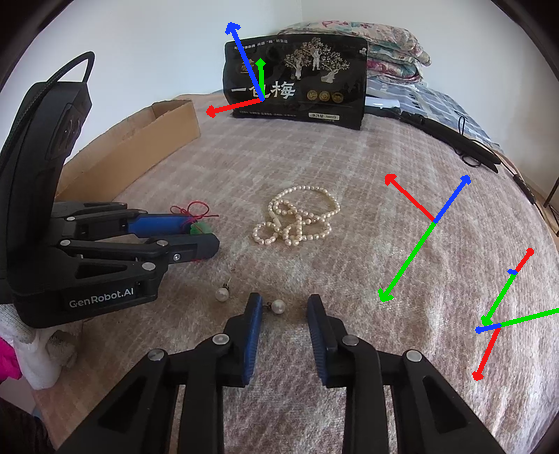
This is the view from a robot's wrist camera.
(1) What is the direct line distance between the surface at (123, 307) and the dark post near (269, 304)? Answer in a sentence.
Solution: A string stretched from the surface at (123, 307) to the dark post near (269, 304) would measure 3.3 inches.
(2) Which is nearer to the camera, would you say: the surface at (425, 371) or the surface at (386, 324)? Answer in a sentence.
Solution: Weighing the surface at (425, 371) against the surface at (386, 324) for camera distance, the nearer is the surface at (425, 371).
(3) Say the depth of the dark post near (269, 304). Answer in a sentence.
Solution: Looking through the camera, the dark post near (269, 304) is about 5.0 inches away.
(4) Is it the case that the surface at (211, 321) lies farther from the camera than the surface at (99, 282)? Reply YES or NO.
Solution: YES
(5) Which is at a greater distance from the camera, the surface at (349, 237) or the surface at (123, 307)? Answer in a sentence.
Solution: Depth comparison of the surface at (349, 237) and the surface at (123, 307): the farther is the surface at (349, 237).
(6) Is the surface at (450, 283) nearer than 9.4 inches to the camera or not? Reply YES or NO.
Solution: YES
